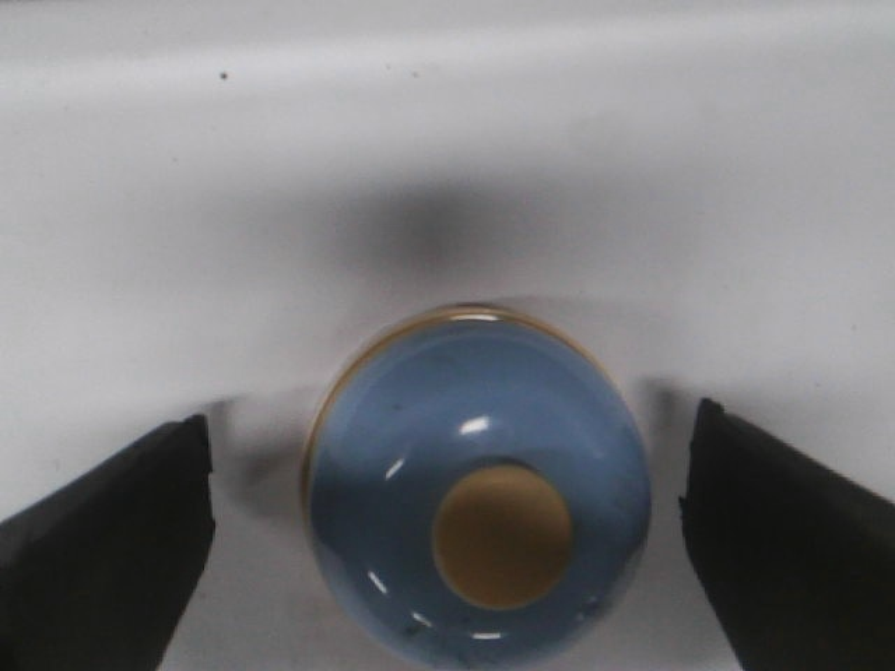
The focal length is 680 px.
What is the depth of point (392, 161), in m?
0.142
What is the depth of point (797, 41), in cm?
15.1
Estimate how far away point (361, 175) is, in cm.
14.1
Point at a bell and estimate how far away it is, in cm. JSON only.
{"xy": [476, 489], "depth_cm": 9.9}
